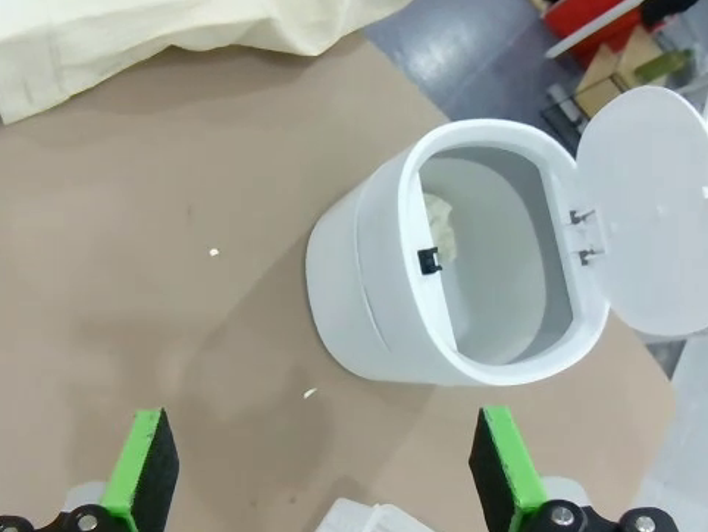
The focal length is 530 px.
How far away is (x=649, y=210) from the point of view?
0.222 metres

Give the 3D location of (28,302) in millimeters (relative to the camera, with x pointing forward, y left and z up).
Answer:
(278, 195, -19)

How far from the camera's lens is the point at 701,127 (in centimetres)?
17.8

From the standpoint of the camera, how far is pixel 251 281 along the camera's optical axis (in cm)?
33.6

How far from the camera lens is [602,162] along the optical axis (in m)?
0.253

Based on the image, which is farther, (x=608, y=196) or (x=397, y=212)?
(x=608, y=196)

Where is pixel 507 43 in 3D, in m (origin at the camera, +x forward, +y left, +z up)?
(1.704, -0.528, 0.783)

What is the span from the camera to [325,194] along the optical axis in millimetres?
367

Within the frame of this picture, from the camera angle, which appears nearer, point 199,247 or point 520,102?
point 199,247

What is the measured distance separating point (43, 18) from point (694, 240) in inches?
14.02

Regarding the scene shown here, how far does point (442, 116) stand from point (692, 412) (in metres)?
1.685

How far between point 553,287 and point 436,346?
110 millimetres

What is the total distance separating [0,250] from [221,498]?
0.205m

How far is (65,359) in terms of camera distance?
0.282 meters

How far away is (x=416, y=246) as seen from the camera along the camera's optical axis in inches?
9.47

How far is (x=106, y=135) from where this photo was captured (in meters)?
0.313

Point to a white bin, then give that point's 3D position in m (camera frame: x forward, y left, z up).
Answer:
(473, 260), at (0.366, -0.083, 0.004)

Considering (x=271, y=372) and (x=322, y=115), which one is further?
(x=322, y=115)
